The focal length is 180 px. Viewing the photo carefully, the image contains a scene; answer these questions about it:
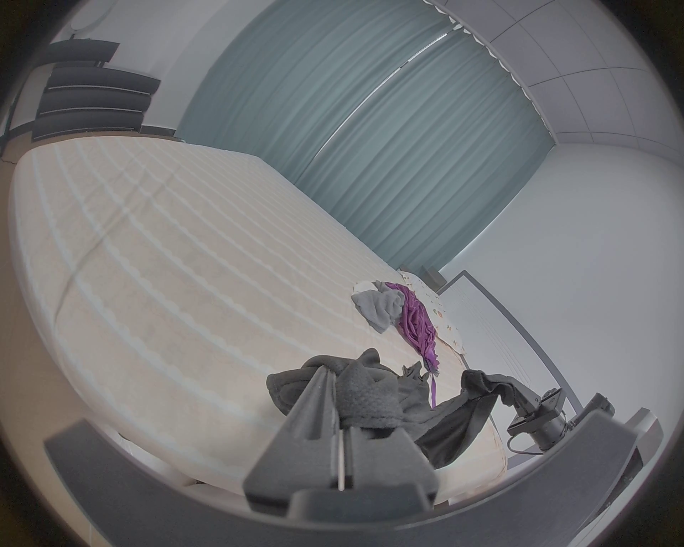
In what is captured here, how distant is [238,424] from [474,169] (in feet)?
7.223

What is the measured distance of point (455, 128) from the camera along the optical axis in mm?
1238

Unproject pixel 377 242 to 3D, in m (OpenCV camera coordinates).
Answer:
(0.355, -0.308, 1.793)

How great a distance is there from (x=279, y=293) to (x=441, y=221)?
69.87 inches

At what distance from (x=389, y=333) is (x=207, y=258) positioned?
0.593 meters

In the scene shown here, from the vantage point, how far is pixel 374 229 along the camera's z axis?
5.707 ft

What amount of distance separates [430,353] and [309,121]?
1890 mm

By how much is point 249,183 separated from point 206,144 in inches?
59.40

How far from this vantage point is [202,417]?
0.149 metres

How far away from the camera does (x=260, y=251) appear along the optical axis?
0.458 meters

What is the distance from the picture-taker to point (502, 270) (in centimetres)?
117.9

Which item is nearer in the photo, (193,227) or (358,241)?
(193,227)

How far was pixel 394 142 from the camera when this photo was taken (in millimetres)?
1369

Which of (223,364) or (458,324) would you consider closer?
(223,364)

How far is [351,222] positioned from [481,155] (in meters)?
1.464

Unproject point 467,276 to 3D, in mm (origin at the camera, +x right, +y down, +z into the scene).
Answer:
(1130, 24, 1460)

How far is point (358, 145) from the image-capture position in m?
1.404

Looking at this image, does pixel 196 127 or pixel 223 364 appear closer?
pixel 223 364

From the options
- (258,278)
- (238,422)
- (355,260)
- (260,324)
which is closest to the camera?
(238,422)

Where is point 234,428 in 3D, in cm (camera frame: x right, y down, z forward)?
(-13.1, 19.1, 16.4)

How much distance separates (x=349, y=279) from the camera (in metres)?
0.730

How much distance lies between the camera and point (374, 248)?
5.993 ft

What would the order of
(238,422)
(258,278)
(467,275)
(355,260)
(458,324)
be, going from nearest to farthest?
1. (238,422)
2. (258,278)
3. (355,260)
4. (458,324)
5. (467,275)
